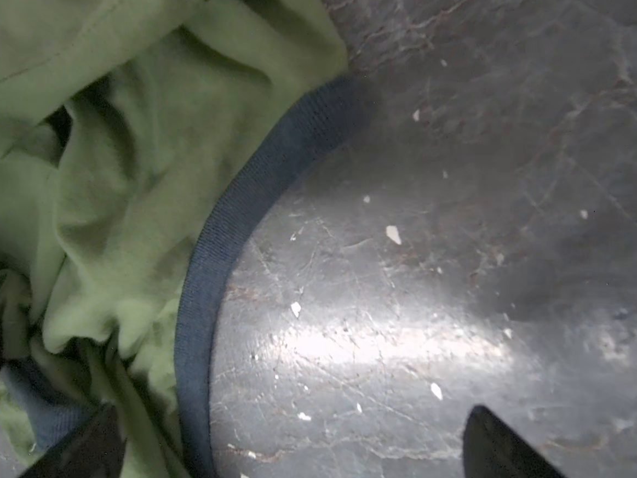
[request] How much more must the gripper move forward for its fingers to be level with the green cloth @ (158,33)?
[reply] Approx. 7.3 cm
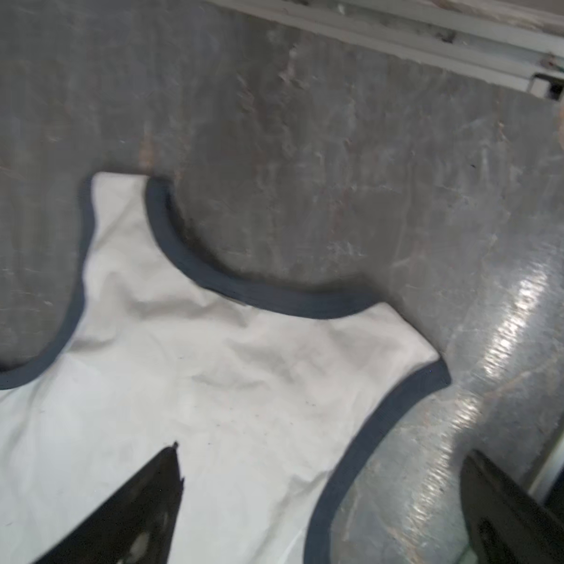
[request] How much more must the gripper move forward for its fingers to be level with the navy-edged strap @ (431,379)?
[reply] Approx. 9.5 cm
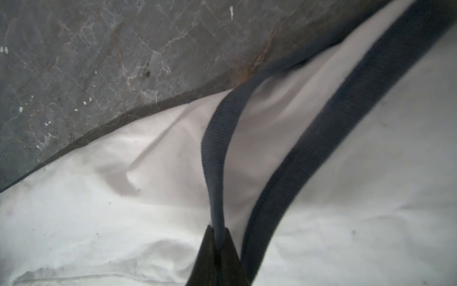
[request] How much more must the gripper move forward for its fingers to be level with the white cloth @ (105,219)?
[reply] Approx. 3.8 cm
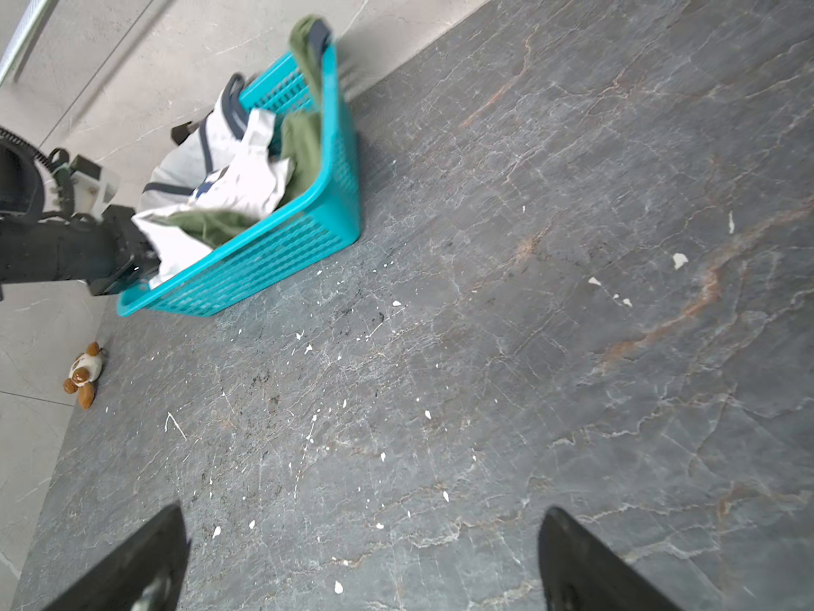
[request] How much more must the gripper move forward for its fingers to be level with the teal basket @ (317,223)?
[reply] Approx. 30.2 cm
